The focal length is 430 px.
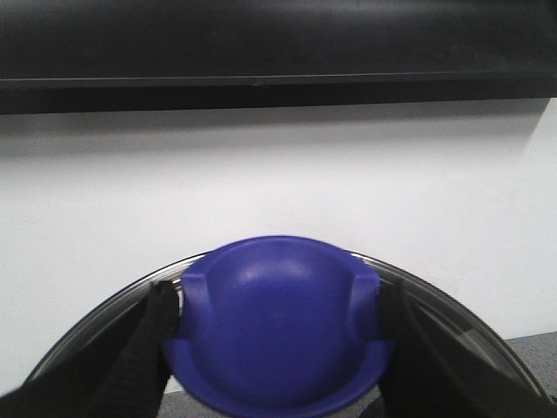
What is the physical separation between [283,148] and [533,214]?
29.4 cm

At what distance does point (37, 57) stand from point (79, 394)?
0.276m

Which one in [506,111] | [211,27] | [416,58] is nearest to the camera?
[211,27]

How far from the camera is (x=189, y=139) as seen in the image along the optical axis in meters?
0.373

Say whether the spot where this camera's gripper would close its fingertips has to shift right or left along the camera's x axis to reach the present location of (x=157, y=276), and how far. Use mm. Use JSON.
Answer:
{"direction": "left", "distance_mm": 51}

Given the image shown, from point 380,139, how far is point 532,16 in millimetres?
162

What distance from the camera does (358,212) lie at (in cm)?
43.0

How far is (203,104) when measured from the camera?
0.304 m

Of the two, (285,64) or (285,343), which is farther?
(285,64)

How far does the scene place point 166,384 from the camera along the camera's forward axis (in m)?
0.105

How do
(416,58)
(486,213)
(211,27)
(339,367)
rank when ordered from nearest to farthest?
(339,367) → (211,27) → (416,58) → (486,213)

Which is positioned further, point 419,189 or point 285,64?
point 419,189

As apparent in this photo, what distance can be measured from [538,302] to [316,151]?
13.67 inches

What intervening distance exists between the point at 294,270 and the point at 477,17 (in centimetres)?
32.6

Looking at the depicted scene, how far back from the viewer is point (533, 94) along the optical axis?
1.189ft

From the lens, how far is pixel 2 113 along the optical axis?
0.925ft

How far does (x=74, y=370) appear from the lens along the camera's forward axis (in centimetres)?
7.1

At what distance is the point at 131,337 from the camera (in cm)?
8.2

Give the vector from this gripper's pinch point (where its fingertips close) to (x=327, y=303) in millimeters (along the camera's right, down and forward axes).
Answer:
(14, -1, 8)

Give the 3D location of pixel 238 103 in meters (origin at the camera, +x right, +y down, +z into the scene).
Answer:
(-0.029, -0.064, 0.310)

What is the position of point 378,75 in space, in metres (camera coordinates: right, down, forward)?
(0.075, -0.088, 0.324)

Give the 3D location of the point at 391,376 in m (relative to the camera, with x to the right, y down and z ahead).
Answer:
(0.027, 0.044, 0.103)

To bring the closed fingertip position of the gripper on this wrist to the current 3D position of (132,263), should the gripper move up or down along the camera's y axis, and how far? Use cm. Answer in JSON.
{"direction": "down", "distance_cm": 3.3}

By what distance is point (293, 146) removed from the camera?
395mm

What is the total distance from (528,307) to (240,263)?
513 millimetres

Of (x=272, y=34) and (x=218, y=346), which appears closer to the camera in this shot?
(x=218, y=346)

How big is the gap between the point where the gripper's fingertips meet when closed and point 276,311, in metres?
0.008
